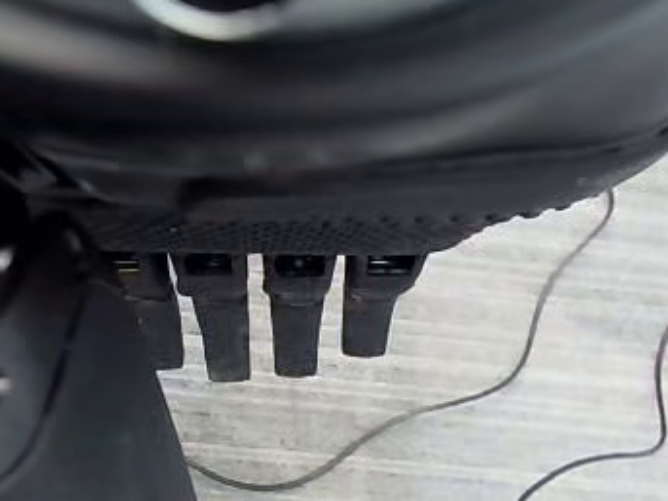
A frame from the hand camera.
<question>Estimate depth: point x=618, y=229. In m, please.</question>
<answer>0.727 m or so.</answer>
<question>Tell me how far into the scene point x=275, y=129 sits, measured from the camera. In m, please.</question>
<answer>Point x=275, y=129 sits about 0.063 m away.</answer>
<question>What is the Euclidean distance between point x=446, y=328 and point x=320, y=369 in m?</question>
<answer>Straight line: 0.151 m.</answer>
